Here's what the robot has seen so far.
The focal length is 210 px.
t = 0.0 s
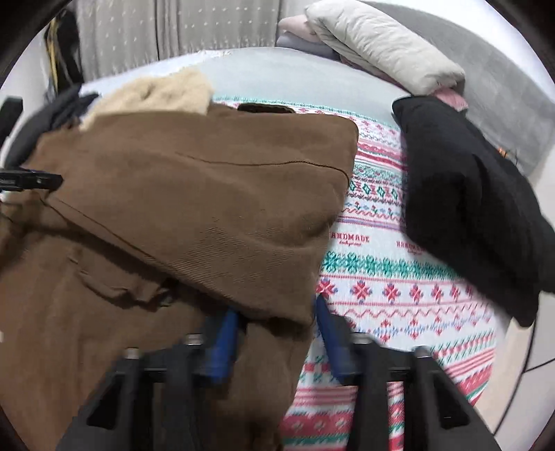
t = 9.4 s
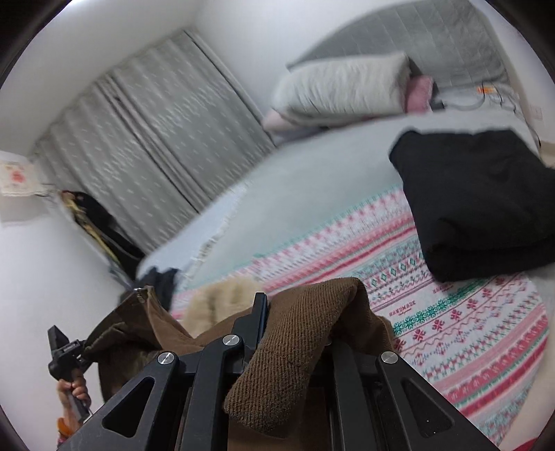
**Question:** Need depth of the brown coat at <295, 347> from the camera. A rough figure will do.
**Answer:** 3in

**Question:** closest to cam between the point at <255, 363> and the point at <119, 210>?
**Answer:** the point at <255, 363>

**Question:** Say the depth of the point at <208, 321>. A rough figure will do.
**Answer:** 15in

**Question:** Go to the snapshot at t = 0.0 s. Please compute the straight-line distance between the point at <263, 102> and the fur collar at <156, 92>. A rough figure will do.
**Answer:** 7in

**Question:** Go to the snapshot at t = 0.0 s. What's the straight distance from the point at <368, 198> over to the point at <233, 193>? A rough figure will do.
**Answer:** 5in

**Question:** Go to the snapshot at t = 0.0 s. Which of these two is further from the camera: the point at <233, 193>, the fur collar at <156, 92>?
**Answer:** the fur collar at <156, 92>

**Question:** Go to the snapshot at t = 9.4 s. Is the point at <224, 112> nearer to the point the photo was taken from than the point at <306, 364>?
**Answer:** no

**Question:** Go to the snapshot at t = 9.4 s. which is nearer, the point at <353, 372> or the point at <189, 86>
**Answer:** the point at <353, 372>

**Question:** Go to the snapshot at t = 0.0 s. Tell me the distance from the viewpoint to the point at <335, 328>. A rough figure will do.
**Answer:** 3in

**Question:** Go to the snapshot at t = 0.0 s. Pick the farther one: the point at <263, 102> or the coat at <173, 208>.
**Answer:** the point at <263, 102>

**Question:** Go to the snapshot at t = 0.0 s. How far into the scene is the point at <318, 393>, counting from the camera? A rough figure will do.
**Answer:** 4in

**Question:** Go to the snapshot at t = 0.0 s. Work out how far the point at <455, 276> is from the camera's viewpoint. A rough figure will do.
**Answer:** 6in

